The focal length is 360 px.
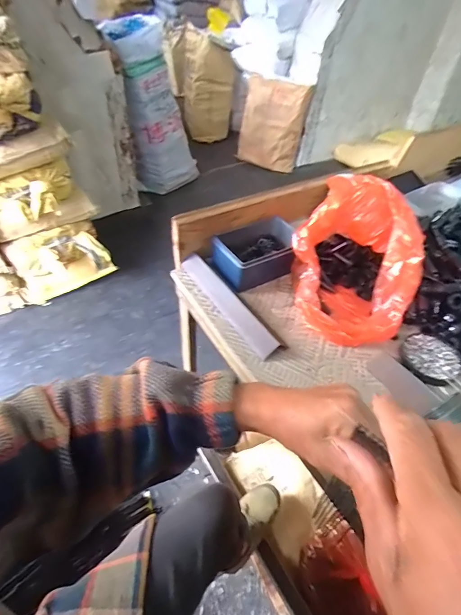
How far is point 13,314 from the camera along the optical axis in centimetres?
163.9

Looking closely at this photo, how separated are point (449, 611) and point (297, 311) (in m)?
0.476

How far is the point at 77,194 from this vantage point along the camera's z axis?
1539 mm

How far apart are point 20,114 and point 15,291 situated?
75.5cm

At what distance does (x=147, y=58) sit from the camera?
2014mm

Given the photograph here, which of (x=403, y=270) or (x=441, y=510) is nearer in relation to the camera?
(x=441, y=510)

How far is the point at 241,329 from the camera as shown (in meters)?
0.549

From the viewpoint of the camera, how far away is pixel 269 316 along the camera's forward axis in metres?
0.588

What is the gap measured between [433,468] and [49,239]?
5.546 feet

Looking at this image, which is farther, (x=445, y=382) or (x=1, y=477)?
(x=445, y=382)

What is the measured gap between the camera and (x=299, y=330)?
56.0cm

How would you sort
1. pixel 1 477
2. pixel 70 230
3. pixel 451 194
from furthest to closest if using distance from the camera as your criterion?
1. pixel 70 230
2. pixel 451 194
3. pixel 1 477

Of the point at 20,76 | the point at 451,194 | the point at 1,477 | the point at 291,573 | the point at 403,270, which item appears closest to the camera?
the point at 1,477

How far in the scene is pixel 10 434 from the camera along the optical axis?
0.842 ft

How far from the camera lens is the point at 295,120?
261.0cm

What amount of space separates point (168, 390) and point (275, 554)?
915 millimetres

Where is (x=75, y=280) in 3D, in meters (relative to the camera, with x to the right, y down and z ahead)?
(-0.742, -0.130, 1.721)

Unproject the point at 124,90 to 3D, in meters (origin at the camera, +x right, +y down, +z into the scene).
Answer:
(-0.561, -1.146, 1.901)

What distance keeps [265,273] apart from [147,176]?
2.363 metres

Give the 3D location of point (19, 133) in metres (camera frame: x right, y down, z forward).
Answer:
(-0.735, -0.605, 1.251)

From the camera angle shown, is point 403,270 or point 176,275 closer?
point 403,270

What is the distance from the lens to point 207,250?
0.645 m

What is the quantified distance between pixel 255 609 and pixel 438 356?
2.839 feet
